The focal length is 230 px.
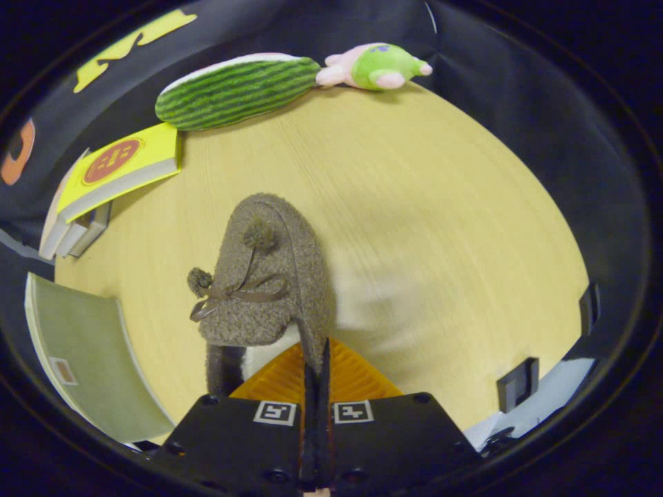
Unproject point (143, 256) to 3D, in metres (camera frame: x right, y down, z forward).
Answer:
(-0.275, 0.010, 0.249)

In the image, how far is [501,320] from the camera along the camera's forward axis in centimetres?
17.0

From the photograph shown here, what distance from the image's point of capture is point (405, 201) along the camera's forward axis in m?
0.224

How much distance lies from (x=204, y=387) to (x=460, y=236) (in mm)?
339

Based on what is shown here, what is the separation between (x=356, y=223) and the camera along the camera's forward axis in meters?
0.223

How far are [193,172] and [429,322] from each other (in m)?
0.385

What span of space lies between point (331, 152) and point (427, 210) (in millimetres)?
141

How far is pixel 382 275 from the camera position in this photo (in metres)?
0.202

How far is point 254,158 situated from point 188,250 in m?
0.164

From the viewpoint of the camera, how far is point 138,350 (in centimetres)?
20.1

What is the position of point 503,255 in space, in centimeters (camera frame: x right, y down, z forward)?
(18.4, 0.6, 19.1)

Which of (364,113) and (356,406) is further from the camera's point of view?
(364,113)

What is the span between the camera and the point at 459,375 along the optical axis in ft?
0.521

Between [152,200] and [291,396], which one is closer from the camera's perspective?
[291,396]

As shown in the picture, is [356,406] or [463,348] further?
[463,348]

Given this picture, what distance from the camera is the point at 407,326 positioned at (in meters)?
0.184

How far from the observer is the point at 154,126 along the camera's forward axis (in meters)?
0.291

